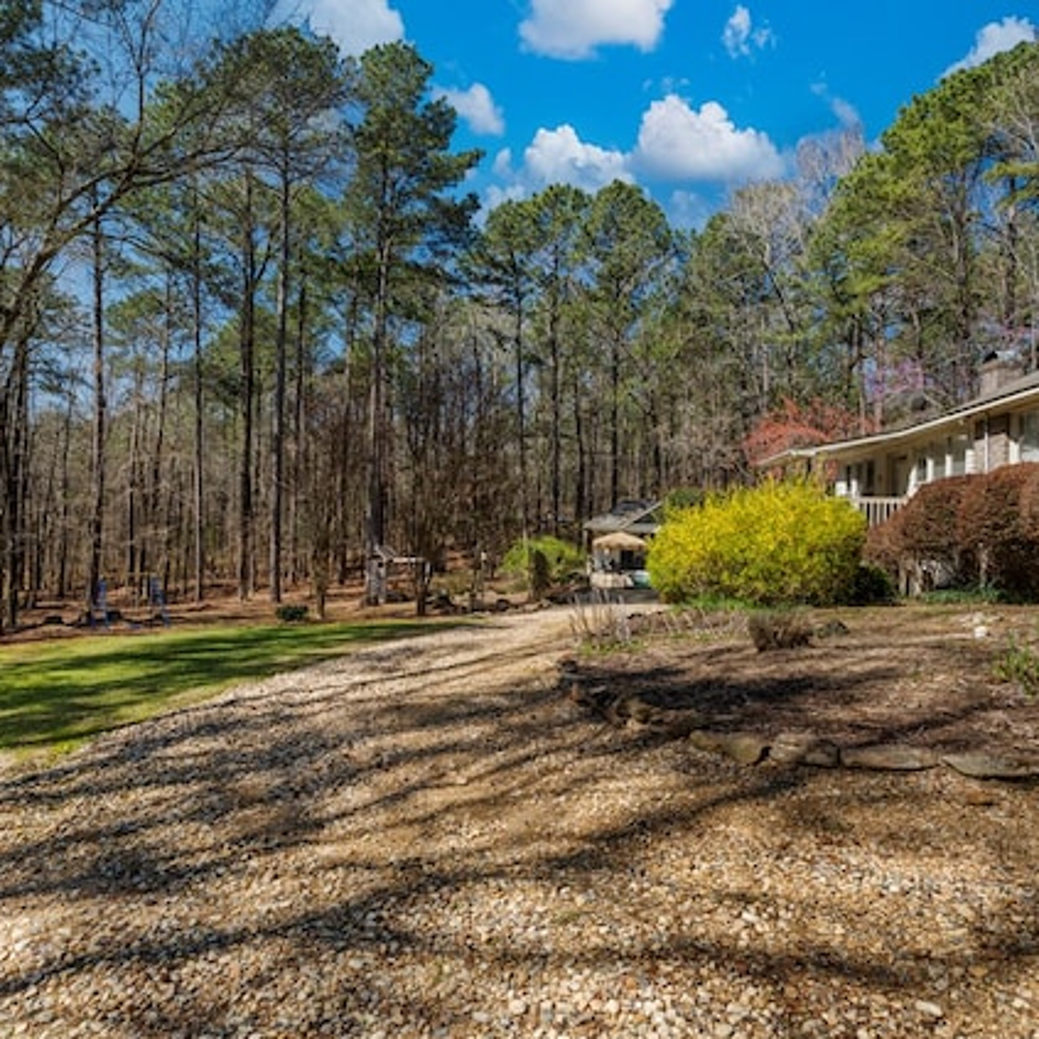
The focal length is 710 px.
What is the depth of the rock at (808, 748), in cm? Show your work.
Edges: (769, 747), (840, 754)
True size ≈ 35.8 cm
Apparent size = sqrt((840 - 769)^2 + (754 - 747)^2) = 71 px
Depth = focal length * true size / apparent size = 710 * 35.8 / 71 = 358.0 cm
